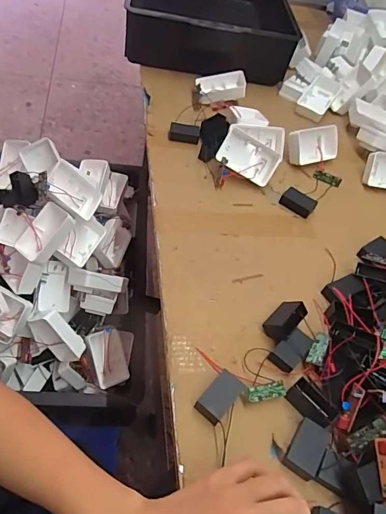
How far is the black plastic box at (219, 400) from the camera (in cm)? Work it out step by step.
Opposite edges: (236, 376), (203, 417)
Physical size ≈ 5.3 cm
Size in pixels = sqrt((236 - 203)^2 + (417 - 376)^2) = 53 px
Focal length ≈ 410 px
Depth = focal length * physical size / size in pixels = 410 * 5.3 / 53 = 41.0 cm
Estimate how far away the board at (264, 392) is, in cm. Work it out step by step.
Opposite edges: (243, 397), (285, 387)
Physical size ≈ 4.5 cm
Size in pixels = sqrt((285 - 243)^2 + (397 - 387)^2) = 43 px
Depth = focal length * physical size / size in pixels = 410 * 4.5 / 43 = 42.9 cm
